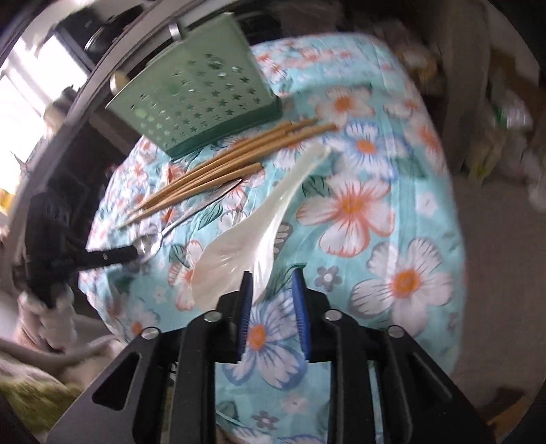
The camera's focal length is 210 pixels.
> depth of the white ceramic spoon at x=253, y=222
17.4 cm
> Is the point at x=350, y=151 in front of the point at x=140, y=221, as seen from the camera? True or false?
true
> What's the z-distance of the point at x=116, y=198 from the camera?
33.9 cm
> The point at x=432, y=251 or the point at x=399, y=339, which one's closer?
the point at x=399, y=339
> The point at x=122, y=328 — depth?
19.7 cm
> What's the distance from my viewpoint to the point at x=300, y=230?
17.3 cm
